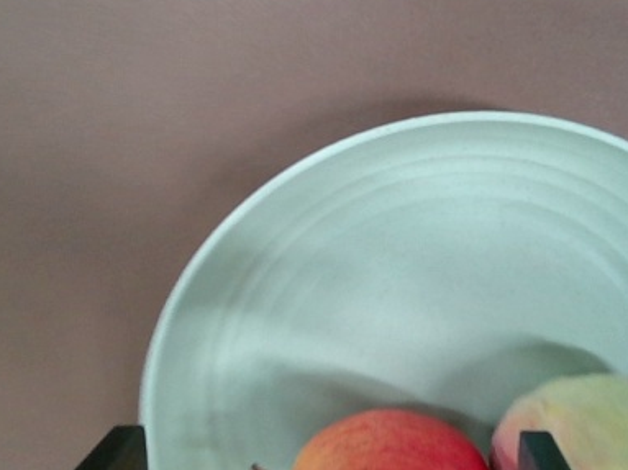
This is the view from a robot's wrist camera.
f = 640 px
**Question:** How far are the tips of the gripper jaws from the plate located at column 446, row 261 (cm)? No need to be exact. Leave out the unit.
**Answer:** 8

